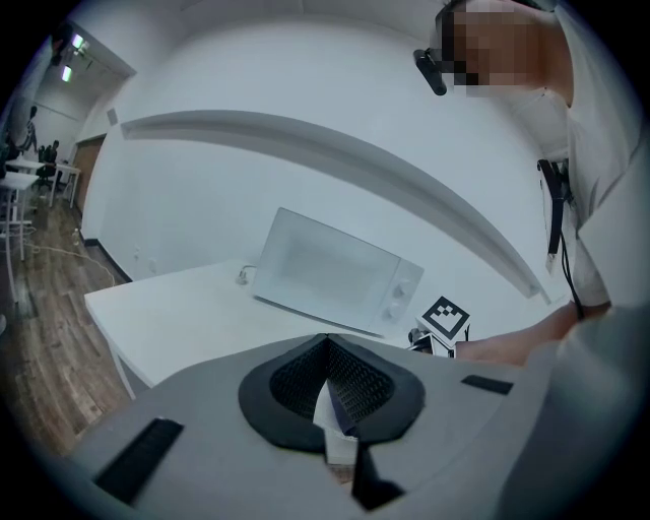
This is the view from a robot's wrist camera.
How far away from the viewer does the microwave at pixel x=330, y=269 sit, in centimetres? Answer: Roughly 39.5 centimetres.
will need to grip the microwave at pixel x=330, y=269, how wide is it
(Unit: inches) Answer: Roughly 9.9 inches.
